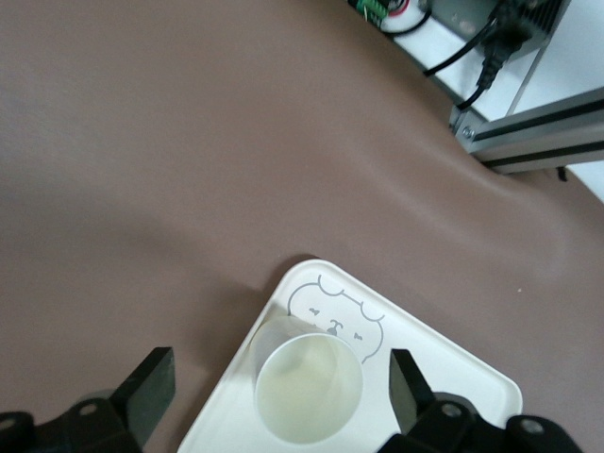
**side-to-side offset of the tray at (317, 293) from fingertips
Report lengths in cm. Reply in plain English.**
2 cm right.

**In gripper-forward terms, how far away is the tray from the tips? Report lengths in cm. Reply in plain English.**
Approx. 16 cm.

